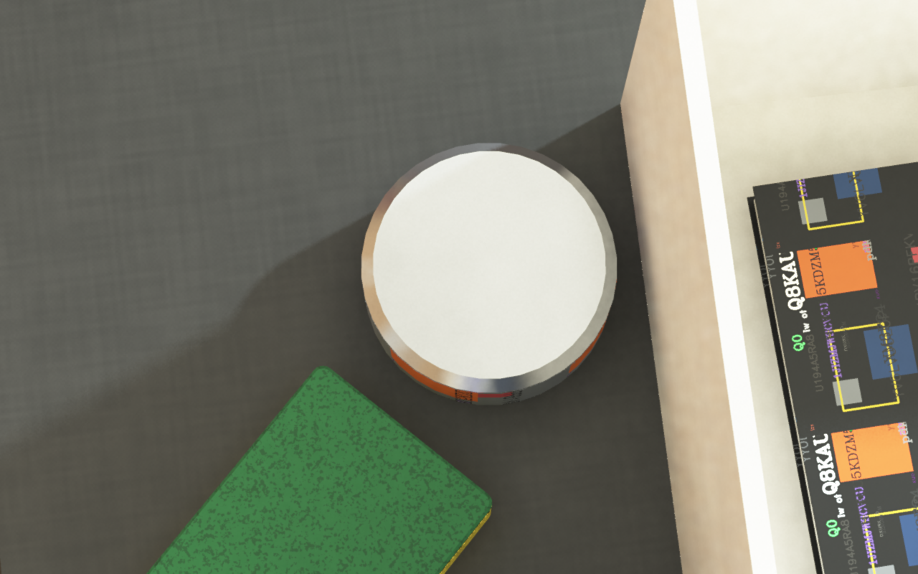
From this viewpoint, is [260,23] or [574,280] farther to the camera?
[260,23]

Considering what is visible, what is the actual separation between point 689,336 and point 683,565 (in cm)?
11.4

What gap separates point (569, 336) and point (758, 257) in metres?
0.081

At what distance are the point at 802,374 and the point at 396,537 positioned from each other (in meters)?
0.146

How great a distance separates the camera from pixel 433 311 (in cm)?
73.4

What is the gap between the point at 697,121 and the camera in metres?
0.607

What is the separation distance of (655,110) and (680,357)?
0.252ft

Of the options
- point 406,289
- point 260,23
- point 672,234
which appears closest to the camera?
point 672,234

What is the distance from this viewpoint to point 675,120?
2.098 feet

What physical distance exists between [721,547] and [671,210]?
10.3 centimetres

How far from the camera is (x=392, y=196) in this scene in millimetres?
743

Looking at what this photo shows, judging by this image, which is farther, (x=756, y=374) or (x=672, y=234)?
(x=756, y=374)

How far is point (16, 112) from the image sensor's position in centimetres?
78.4

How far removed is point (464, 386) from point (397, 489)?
40 millimetres

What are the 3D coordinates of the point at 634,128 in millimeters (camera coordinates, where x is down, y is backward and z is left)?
(-53, -749, -59)

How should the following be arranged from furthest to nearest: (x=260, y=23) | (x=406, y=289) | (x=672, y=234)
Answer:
(x=260, y=23) > (x=406, y=289) > (x=672, y=234)

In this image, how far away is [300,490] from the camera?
728mm

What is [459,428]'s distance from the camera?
761 mm

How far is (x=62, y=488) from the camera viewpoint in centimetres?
75.7

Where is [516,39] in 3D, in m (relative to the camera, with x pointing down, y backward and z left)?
(-0.087, -0.790, -0.020)

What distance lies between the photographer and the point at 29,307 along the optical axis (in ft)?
2.526

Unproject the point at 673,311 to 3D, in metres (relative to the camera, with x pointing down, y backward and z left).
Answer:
(0.008, -0.696, -0.067)
